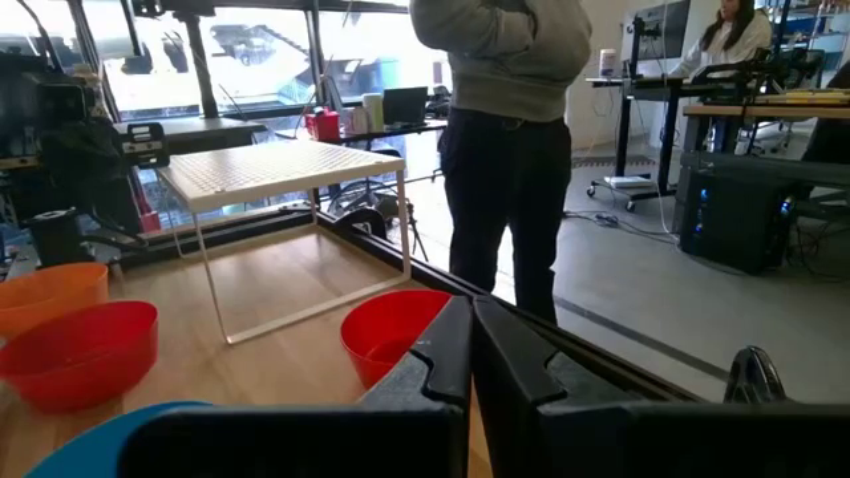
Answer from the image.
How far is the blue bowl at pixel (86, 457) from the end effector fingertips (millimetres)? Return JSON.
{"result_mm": 303}
